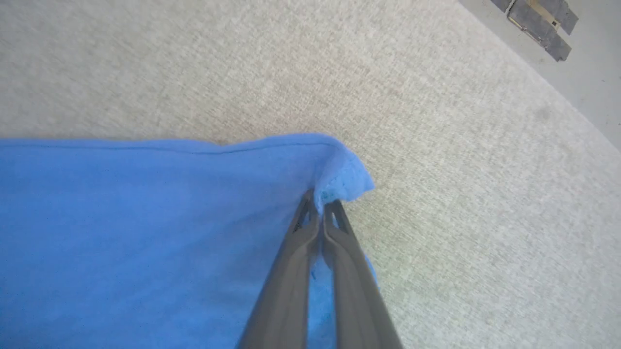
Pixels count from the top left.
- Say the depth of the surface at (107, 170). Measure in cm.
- 9.6 cm
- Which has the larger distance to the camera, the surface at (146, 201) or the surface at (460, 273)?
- the surface at (460, 273)
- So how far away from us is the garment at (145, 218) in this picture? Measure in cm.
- 9.8 cm
